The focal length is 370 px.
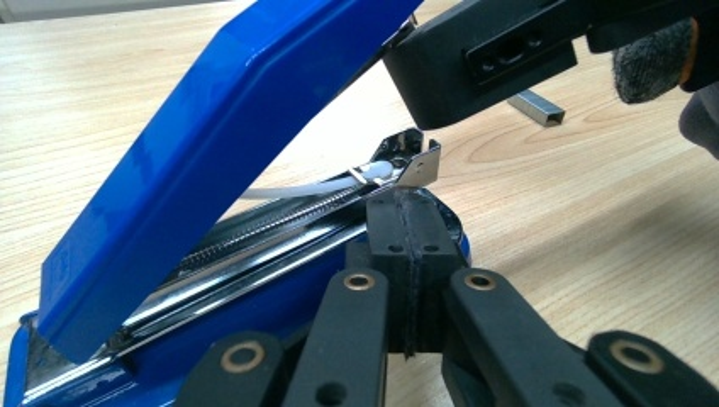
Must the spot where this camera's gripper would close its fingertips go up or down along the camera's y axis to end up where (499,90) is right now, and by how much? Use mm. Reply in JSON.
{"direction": "up", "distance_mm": 34}

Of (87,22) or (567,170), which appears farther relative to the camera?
(87,22)

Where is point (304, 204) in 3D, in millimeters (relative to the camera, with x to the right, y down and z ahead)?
(-15, 0, 99)

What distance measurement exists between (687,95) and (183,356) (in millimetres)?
317

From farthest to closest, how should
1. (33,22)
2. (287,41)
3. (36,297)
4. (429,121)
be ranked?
(33,22), (36,297), (429,121), (287,41)

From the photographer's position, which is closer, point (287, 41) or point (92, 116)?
point (287, 41)

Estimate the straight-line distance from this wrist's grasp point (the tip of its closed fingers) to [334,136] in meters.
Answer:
0.10

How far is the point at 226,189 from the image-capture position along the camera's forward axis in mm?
73

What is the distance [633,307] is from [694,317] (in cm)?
1.7

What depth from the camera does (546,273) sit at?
0.419ft

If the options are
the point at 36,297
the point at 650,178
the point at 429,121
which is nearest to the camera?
the point at 429,121

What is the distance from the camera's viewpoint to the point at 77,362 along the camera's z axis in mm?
71

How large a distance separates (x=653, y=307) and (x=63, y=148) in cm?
27.5

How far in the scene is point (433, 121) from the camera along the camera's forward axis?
93mm

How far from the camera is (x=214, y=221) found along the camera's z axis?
0.07m

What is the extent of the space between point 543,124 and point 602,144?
3.2 centimetres

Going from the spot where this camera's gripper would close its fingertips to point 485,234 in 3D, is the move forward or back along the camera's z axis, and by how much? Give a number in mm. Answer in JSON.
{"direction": "forward", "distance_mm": 29}

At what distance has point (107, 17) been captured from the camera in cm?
42.3

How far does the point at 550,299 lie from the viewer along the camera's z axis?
0.12 m

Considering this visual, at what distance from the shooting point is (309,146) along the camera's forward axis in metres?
0.20

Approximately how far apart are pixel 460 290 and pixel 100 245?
64mm

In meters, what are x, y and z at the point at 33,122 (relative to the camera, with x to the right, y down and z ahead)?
(-0.198, -0.049, 0.222)

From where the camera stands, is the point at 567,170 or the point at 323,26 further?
the point at 567,170

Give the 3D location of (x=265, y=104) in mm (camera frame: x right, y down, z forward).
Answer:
(-18, -19, 71)

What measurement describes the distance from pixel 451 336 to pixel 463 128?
0.16 meters

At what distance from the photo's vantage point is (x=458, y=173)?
17.5cm

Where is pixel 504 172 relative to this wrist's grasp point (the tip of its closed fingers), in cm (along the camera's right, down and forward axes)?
(5.9, -2.3, 6.2)
